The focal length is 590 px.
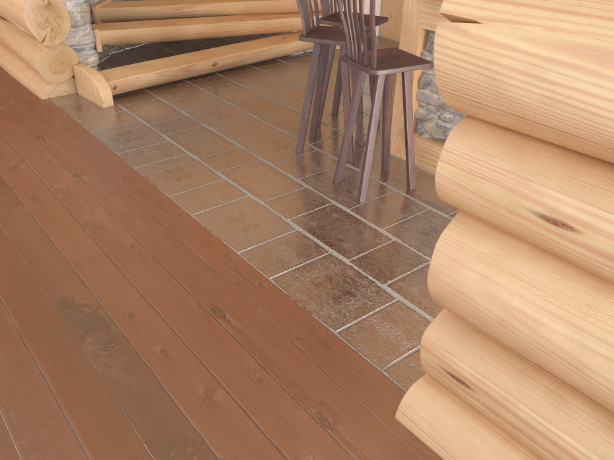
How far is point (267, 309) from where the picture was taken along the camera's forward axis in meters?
2.83

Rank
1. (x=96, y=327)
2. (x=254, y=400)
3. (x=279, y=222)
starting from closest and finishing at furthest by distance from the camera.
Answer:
(x=254, y=400) < (x=96, y=327) < (x=279, y=222)

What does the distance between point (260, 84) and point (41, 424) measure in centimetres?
420

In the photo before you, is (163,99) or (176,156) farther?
(163,99)

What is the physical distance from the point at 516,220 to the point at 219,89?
14.5 ft

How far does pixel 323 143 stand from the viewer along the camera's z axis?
14.9ft

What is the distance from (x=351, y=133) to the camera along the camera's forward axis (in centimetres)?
380

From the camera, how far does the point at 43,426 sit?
2214 millimetres

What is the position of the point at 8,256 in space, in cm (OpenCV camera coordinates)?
(-162, 14, 317)

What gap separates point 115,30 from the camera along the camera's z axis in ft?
18.3

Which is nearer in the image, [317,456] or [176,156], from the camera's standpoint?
[317,456]

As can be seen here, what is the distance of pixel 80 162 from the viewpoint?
418 centimetres

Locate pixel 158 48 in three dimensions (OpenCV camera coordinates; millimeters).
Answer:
(-1736, -2122, 6833)

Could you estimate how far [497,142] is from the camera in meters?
1.71

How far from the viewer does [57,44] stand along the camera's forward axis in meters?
5.09

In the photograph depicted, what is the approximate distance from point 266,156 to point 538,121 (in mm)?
2958

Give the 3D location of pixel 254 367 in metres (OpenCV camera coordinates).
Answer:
(-0.23, 0.59, 2.50)

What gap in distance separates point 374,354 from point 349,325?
218mm

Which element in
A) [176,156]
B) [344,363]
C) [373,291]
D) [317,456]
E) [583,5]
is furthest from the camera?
[176,156]

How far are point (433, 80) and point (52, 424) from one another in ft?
10.1

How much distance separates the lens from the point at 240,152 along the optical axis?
4.39 m

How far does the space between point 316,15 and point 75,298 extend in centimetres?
255

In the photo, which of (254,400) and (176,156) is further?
(176,156)
